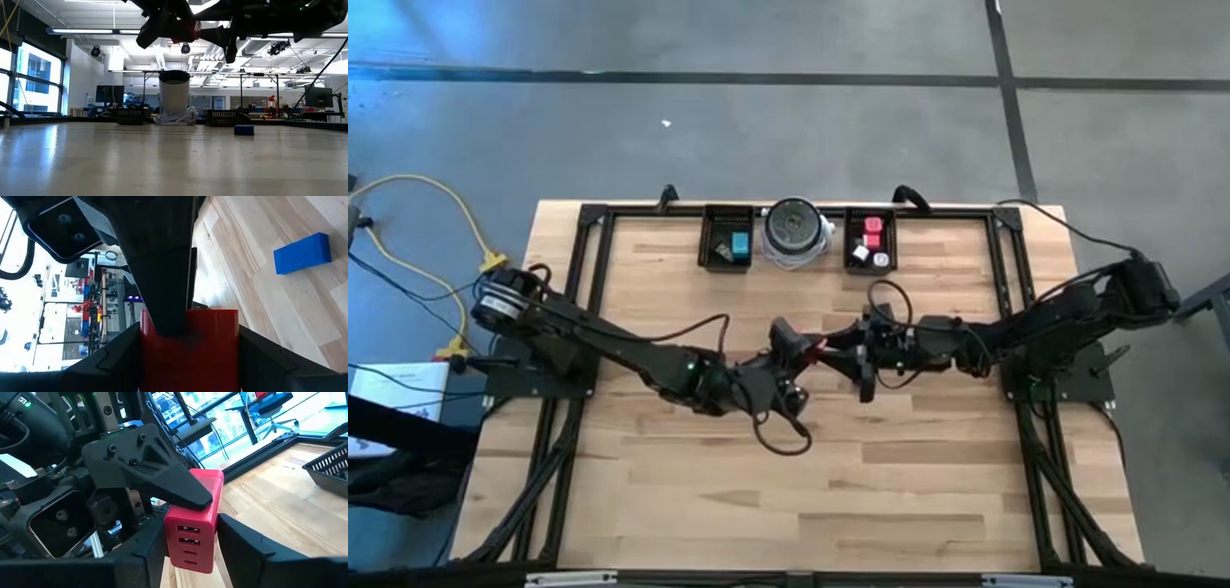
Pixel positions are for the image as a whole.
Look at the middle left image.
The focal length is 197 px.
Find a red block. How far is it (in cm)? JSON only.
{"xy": [189, 351], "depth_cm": 8.1}
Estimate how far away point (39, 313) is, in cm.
366.2
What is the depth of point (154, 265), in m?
0.082
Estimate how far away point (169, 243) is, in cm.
8.1
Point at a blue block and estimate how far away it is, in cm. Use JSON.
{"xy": [303, 253], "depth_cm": 23.2}
